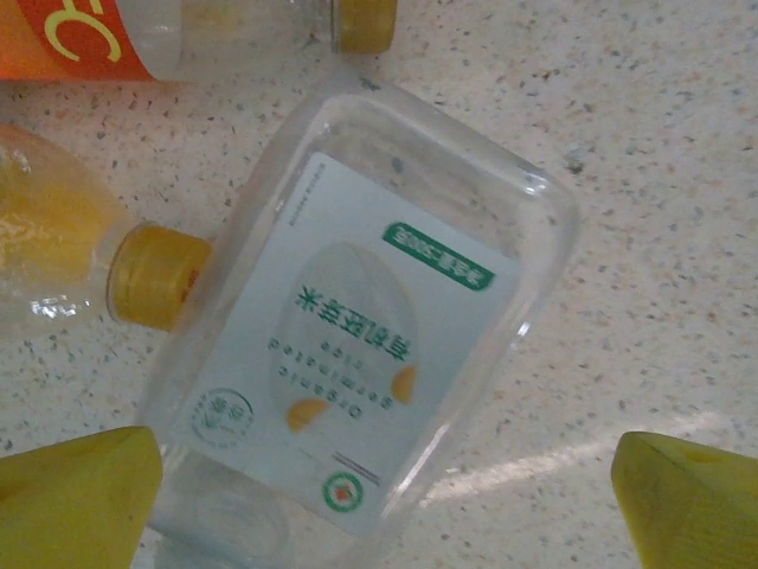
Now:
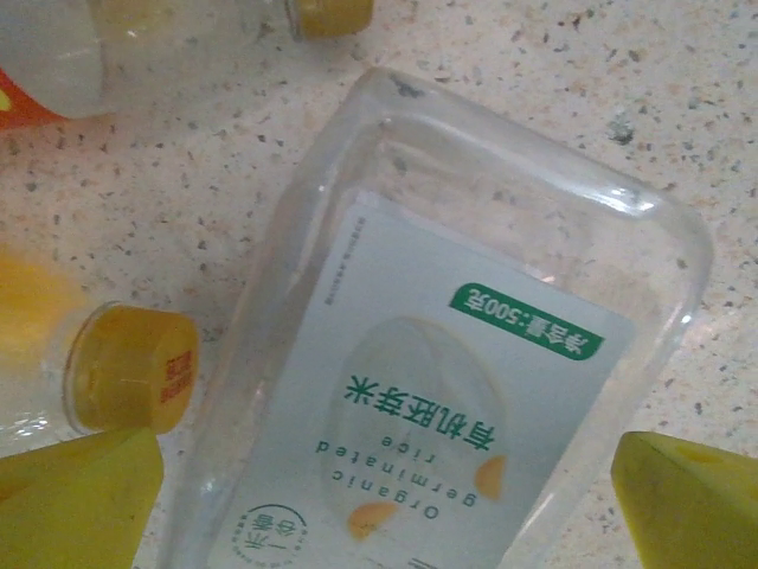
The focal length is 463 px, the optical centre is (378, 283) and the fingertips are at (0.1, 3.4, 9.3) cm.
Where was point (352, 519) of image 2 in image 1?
[291, 412]
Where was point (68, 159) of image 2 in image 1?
[135, 118]
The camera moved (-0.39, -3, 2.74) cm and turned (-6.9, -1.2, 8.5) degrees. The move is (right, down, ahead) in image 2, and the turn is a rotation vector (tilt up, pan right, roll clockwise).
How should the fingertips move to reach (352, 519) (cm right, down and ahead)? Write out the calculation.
Same point in image 1: (291, 412)
Lens distortion: small
Without the rotation = (291, 412) rotated by (6.9, 1.2, -8.5) degrees = (319, 364)
Parallax in y = 364 - 519 = -155 px
Pixels from centre = 364 - 283 = 81 px
Depth = (focal length · move down - pixels from centre · move ahead) / parallax = (463 · (-3) - 81 · 2.74) / (-155) = (-1389 - 221.94) / (-155) = -1610.94 / (-155) = 10.4 cm
Right of the camera = (x - centre x) · depth / focal length = (352 - 378) · 10.4 / 463 = -0.6 cm
Down from the camera = (y - centre y) · depth / focal length = (519 - 283) · 10.4 / 463 = 5.3 cm
Offset = (right, down, depth) - fingertips = (-0.6, 5.3, 10.4) - (0.1, 3.4, 9.3) = (-0.7, 1.9, 1.1) cm
If I closed now, would that point be between the fingertips? no
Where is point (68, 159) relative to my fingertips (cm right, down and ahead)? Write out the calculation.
Same point in image 1: (135, 118)
Lens distortion: small
Without the rotation = (135, 118) rotated by (6.9, 1.2, -8.5) degrees = (110, 94)
Parallax in y = 94 - 159 = -65 px
Pixels from centre = 94 - 283 = -189 px
Depth = (focal length · move down - pixels from centre · move ahead) / parallax = (463 · (-3) - (-189) · 2.74) / (-65) = (-1389 - (-517.86)) / (-65) = -871.14 / (-65) = 13.4 cm
Right of the camera ≈ -9.1 cm
Down from the camera ≈ -3.7 cm
Offset = (right, down, depth) - fingertips = (-9.1, -3.7, 13.4) - (0.1, 3.4, 9.3) = (-9.2, -7.1, 4.1) cm
If I closed now, would that point be between the fingertips? no
